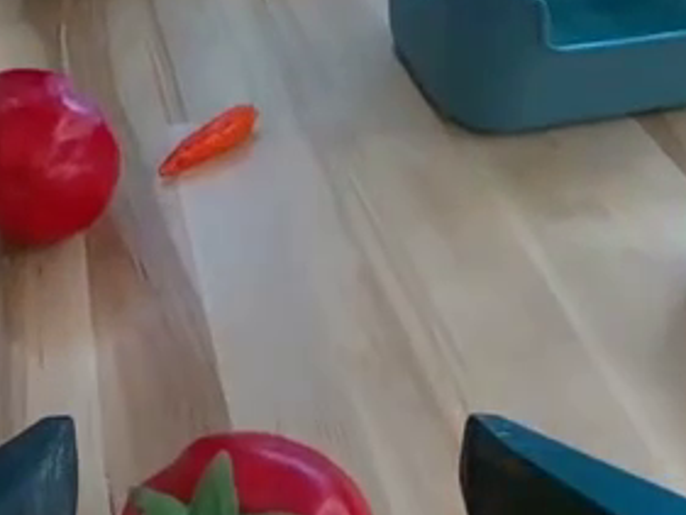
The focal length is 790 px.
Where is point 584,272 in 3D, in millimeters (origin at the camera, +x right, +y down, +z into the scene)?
(93, 7, 333)

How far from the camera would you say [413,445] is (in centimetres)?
26.7

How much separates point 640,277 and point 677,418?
0.218ft

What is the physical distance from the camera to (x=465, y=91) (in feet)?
1.245

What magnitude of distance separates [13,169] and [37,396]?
0.085 meters

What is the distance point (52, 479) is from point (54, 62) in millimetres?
380

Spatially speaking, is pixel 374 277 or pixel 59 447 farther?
pixel 374 277

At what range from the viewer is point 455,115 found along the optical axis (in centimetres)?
39.0

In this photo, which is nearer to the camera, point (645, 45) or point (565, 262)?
point (565, 262)

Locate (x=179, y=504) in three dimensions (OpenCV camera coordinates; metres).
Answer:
(-0.038, 0.057, 0.177)

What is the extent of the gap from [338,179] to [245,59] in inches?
4.32

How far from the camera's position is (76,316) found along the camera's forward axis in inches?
11.49

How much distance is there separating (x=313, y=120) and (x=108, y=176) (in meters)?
0.120

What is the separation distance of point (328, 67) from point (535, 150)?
116 millimetres

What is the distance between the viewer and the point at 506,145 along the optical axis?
0.389 m

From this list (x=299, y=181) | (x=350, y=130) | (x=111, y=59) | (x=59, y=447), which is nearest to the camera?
(x=59, y=447)

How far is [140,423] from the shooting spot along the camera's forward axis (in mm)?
261

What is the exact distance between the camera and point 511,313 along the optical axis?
313 mm

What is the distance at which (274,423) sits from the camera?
0.267 m

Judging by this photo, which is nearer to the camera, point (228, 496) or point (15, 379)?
point (228, 496)

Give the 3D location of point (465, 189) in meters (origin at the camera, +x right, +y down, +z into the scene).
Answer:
(0.052, -0.029, 0.365)

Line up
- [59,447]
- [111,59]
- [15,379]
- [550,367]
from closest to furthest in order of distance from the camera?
[59,447] < [15,379] < [550,367] < [111,59]

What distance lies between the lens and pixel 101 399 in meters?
0.267
